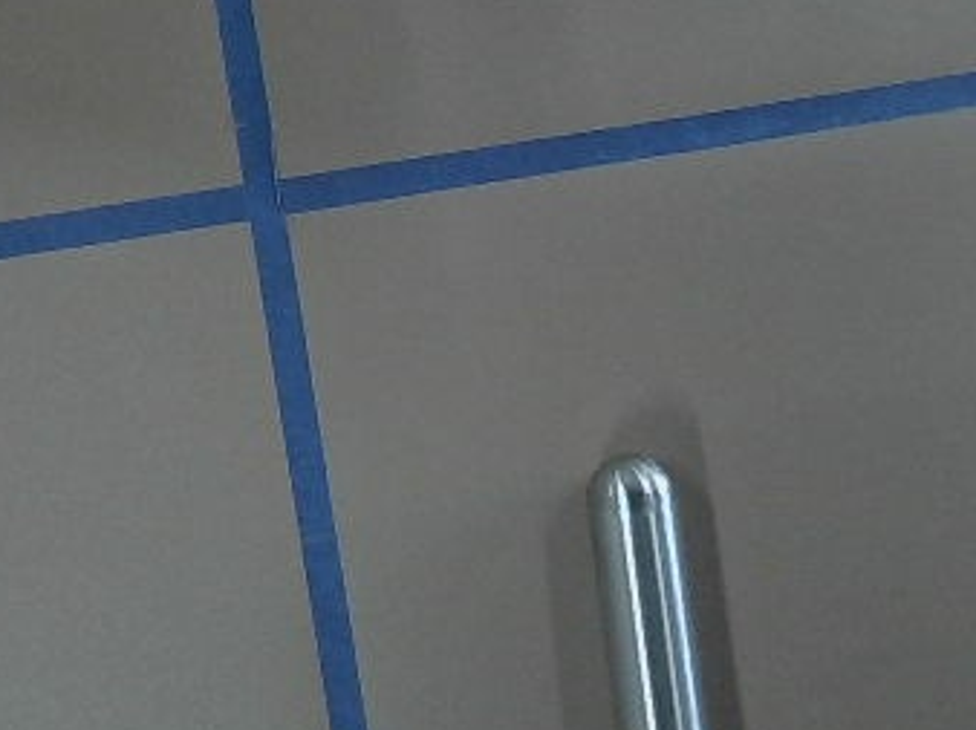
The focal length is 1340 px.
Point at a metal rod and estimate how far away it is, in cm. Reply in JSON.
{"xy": [633, 491], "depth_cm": 35.5}
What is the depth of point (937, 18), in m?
0.373
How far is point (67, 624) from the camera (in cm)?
36.0
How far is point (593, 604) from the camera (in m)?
0.369
